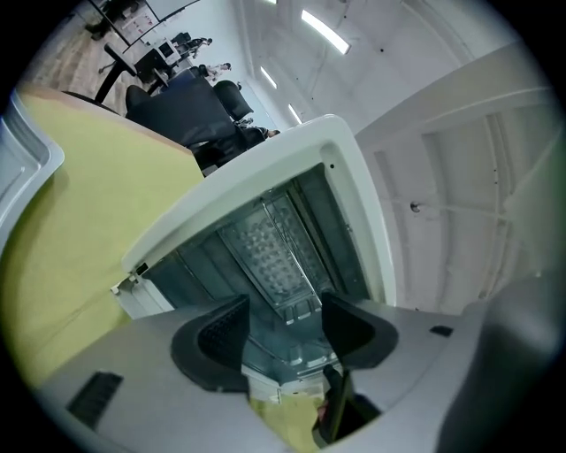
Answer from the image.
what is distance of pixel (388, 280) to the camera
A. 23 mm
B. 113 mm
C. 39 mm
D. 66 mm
B
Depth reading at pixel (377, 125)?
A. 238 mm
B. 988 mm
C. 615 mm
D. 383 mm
B
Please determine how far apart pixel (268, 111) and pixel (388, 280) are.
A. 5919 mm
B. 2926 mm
A
